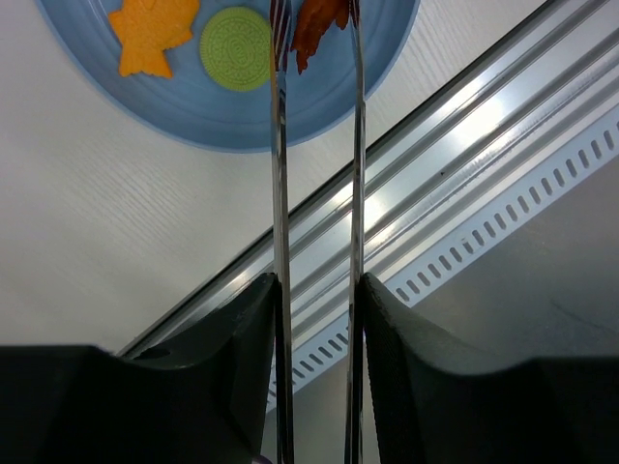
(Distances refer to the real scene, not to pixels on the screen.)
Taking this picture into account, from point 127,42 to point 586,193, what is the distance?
350mm

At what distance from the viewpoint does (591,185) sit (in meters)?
0.306

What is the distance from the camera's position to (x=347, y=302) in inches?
12.62

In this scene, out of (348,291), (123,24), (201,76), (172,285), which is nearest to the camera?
(123,24)

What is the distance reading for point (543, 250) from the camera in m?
0.329

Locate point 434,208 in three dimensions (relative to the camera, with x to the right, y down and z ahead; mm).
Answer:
(94, -19, 294)

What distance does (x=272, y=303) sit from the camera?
0.126 meters

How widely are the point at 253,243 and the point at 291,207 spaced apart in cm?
4.1

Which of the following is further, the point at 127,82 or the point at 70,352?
the point at 127,82

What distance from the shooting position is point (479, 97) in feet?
0.858

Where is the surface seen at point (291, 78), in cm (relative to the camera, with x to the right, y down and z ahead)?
(-1.4, -9.6, 23.4)

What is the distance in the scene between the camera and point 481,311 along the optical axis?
1.154 feet

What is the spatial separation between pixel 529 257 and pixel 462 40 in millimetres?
195

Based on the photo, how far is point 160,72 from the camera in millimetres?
211

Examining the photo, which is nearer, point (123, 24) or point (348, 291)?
point (123, 24)

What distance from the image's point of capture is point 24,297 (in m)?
0.278

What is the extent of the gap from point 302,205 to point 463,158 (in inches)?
4.92
